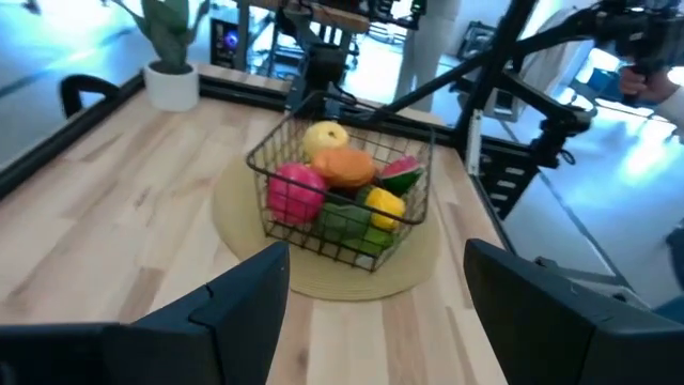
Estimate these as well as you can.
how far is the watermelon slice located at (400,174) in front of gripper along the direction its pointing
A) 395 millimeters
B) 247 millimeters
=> A
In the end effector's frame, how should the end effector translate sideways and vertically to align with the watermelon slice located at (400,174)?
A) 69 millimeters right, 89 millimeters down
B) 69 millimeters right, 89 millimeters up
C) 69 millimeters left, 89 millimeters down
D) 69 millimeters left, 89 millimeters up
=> A
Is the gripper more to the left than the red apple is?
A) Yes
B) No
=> B
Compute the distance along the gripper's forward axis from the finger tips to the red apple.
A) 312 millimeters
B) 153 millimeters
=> A
